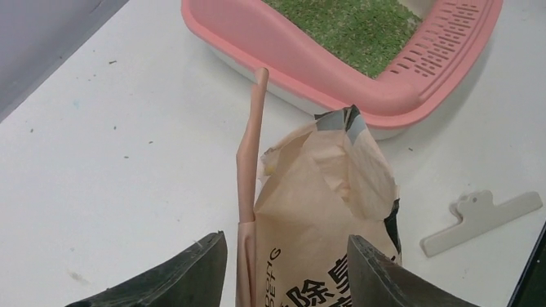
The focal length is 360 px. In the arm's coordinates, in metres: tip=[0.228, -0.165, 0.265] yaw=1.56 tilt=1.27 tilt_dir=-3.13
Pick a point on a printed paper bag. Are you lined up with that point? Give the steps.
Printed paper bag: at (328, 193)
Spot straight below the gripper: (295, 257)
Error right in the image ≈ 0.018 m
Error up in the image ≈ 0.031 m
Image right, in the arm's axes = (cos(yaw), sin(yaw)) = (cos(1.56), sin(1.56)) = (0.011, 1.000)
Image up, in the arm's axes = (-sin(yaw), cos(yaw)) = (-1.000, 0.011)
Move = error right · image right + error up · image up = 0.018 · (0.011, 1.000) + 0.031 · (-1.000, 0.011) = (-0.031, 0.018) m
Target = tip + move = (0.228, -0.165) + (-0.031, 0.018) = (0.197, -0.147) m
Length of the move = √((-0.031)² + 0.018²) = 0.036 m
Lined up (within 0.02 m)? 0.036 ≥ 0.02, so no
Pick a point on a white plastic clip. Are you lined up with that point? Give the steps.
White plastic clip: at (480, 215)
Spot straight below the gripper: (295, 257)
Error right in the image ≈ 0.189 m
Error up in the image ≈ 0.095 m
Image right, in the arm's axes = (cos(yaw), sin(yaw)) = (cos(1.56), sin(1.56)) = (0.011, 1.000)
Image up, in the arm's axes = (-sin(yaw), cos(yaw)) = (-1.000, 0.011)
Move = error right · image right + error up · image up = 0.189 · (0.011, 1.000) + 0.095 · (-1.000, 0.011) = (-0.093, 0.190) m
Target = tip + move = (0.228, -0.165) + (-0.093, 0.190) = (0.135, 0.025) m
Length of the move = √((-0.093)² + 0.190²) = 0.212 m
Lined up (within 0.02 m)? 0.212 ≥ 0.02, so no
